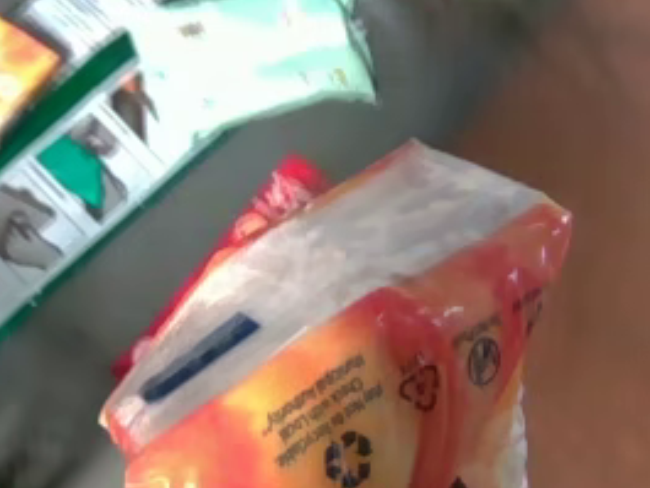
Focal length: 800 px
Prompt: From where the camera stands, is point (486,224) or point (580,307) closer?
Response: The nearer one is point (486,224).

Prompt: Depth to point (450,261), please. Report lengths in millimeters.
Response: Roughly 85 millimetres.

Prompt: Taking 600 millimetres as the threshold, is point (141,300) beyond it from the camera?
Response: No

Prompt: How far back from the lens is point (359,99) in millimeters?
Response: 456 millimetres.

